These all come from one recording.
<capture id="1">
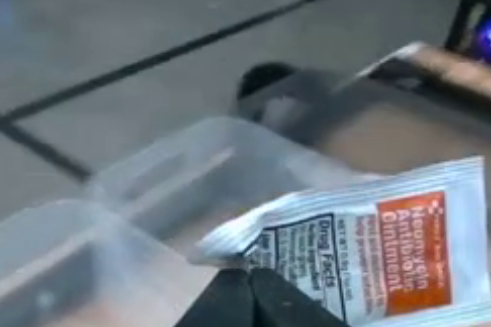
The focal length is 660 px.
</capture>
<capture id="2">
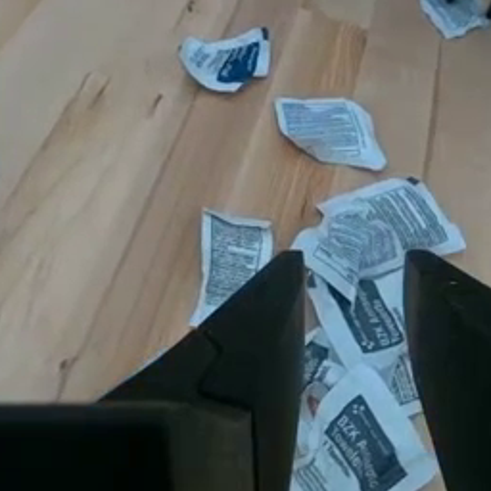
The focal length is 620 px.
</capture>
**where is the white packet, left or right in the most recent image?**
Right

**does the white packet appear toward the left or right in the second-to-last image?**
Right

